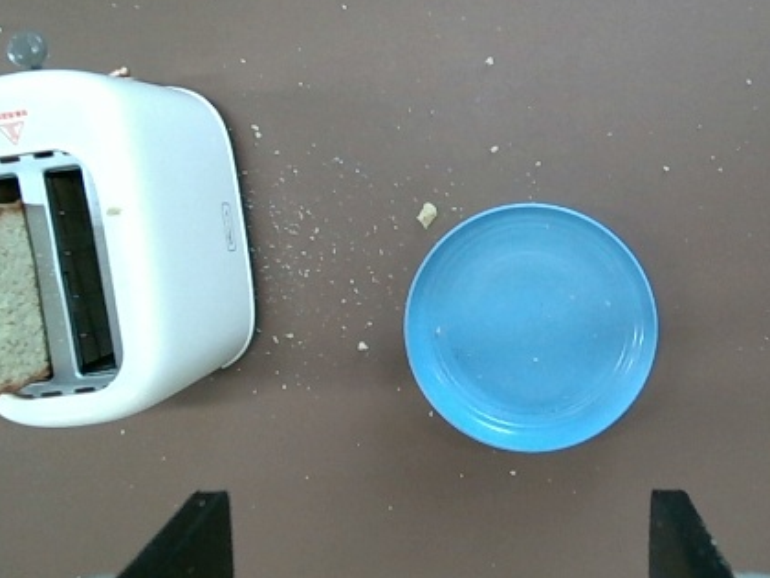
<question>If you pull the toaster toward the centre of the photo, on which side of it are you, right or left?</question>
<answer>right</answer>
<question>To centre the blue plate at 532,311 in a zoomed-in view, which direction should the image itself be dragged, left or right?</question>
<answer>left</answer>
<question>Which half of a mirrored copy of this photo contains the toaster, left or right?</question>
<answer>right</answer>
